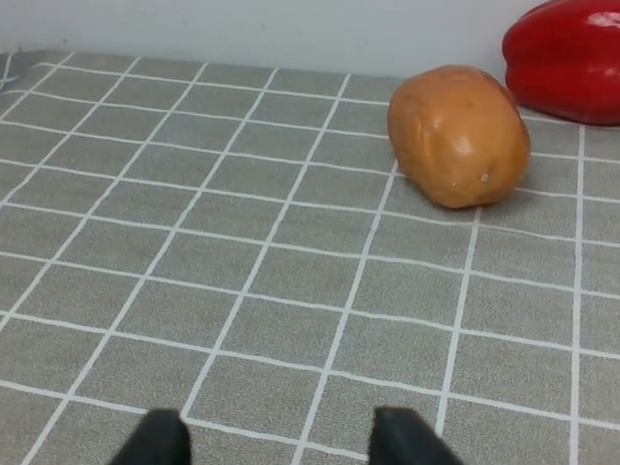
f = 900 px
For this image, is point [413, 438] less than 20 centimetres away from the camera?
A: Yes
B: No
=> A
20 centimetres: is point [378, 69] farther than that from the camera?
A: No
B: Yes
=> B
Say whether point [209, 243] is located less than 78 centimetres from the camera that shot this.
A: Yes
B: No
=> A
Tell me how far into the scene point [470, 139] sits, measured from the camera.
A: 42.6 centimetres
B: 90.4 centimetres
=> A
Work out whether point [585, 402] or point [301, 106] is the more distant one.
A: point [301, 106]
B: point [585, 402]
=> A
